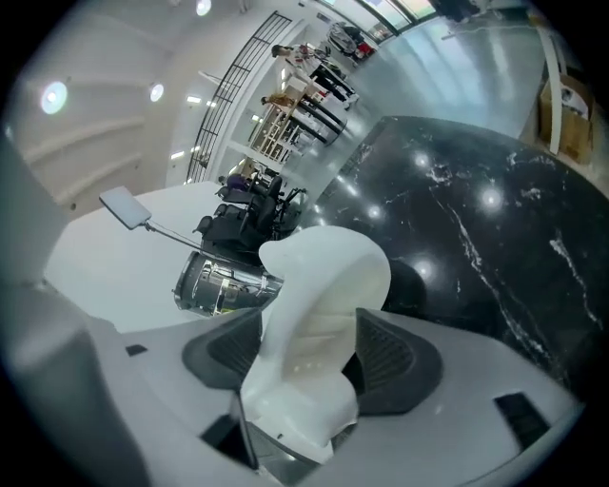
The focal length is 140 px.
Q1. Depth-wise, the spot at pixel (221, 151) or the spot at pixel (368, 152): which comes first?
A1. spot at pixel (368, 152)

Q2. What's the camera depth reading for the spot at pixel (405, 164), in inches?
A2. 5

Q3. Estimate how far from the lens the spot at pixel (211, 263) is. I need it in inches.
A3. 14

